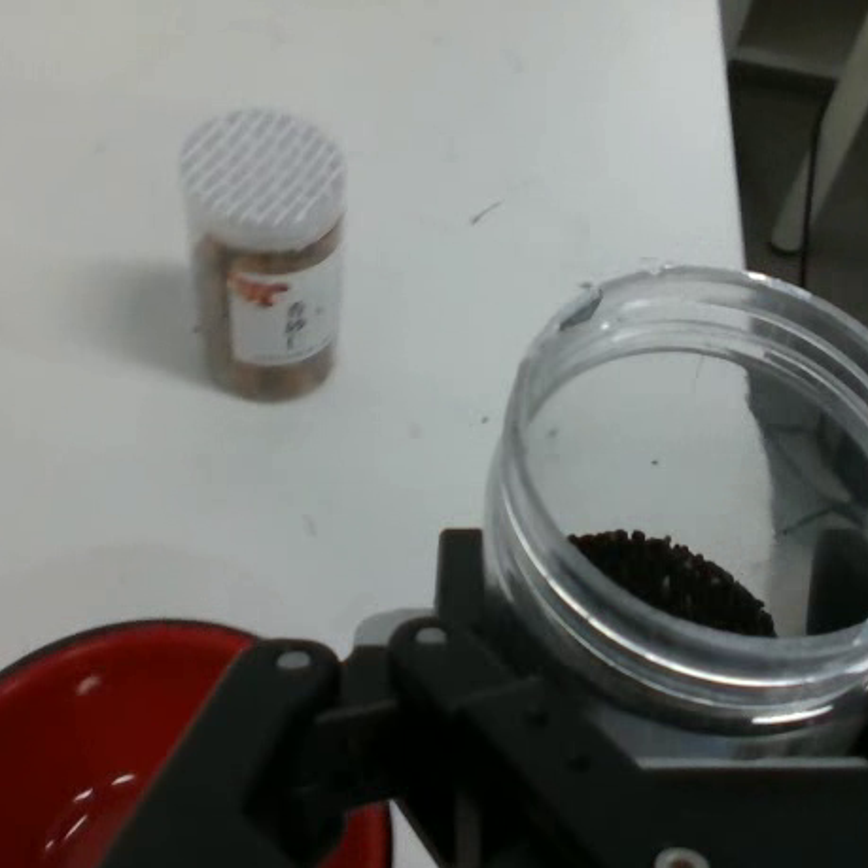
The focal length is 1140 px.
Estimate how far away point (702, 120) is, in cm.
67.8
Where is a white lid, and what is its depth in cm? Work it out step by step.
Location: (261, 171)
Endpoints: (180, 179), (345, 179)
Size in pixels = 345 - 180 = 165 px
True size ≈ 6.2 cm
Distance from the camera = focal length × true size / size in pixels = 1140 × 6.2 / 165 = 42.8 cm
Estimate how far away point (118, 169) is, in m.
0.596
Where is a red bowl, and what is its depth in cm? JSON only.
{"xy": [17, 795], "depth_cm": 39.2}
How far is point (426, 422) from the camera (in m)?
0.532
